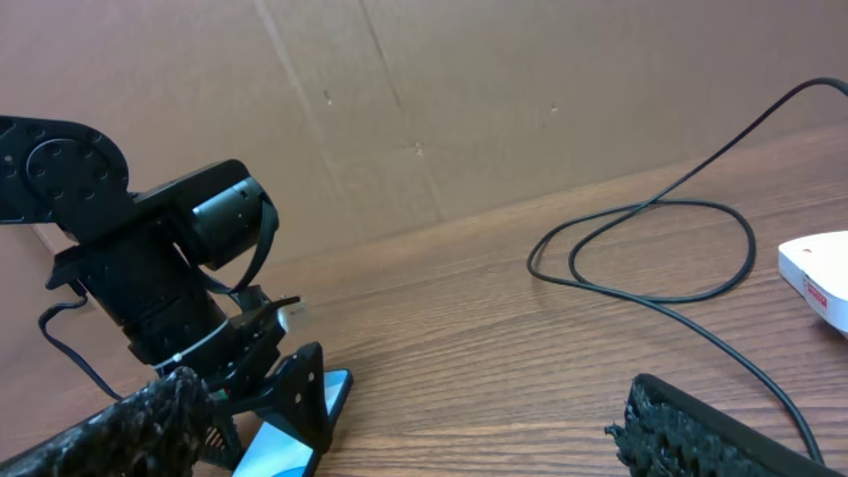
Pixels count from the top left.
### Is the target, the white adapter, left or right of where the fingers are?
Right!

